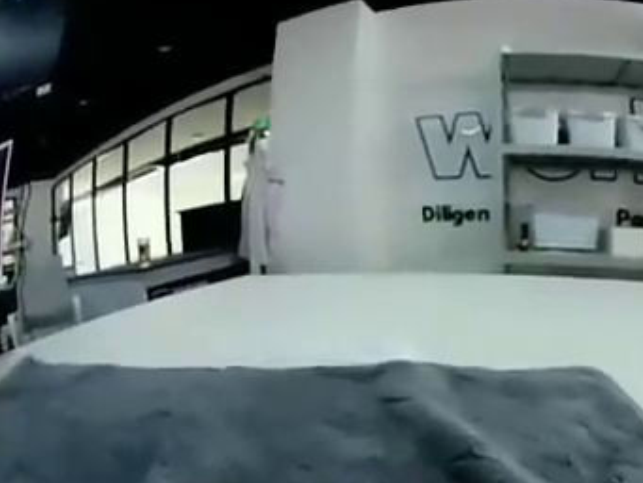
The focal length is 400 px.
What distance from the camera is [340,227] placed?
2.773m

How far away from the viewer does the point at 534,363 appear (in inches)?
12.63

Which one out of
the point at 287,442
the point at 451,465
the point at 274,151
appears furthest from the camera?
the point at 274,151

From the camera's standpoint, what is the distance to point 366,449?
0.685ft

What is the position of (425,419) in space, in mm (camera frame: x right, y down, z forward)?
(61, 109, 222)

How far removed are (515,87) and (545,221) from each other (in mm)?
990

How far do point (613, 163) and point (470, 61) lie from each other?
1.211 meters

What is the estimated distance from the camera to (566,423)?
19.6 cm

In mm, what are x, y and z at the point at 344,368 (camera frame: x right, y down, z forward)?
(18, 110, 337)

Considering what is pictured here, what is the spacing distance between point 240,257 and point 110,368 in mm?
2489

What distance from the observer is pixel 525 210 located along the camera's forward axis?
2300mm

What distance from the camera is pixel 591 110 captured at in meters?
2.088

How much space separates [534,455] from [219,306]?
27.05 inches

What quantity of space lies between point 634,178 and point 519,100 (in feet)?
2.997

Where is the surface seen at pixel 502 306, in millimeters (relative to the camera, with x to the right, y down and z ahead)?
(281, 98, 572)

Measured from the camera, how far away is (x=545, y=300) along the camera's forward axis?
0.580 meters

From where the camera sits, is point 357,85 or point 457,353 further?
point 357,85

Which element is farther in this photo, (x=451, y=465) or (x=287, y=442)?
(x=287, y=442)

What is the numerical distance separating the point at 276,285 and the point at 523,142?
1.644m

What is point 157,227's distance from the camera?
4.903 meters

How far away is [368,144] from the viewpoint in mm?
2754

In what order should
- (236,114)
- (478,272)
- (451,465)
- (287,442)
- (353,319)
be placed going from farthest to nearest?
(236,114)
(478,272)
(353,319)
(287,442)
(451,465)
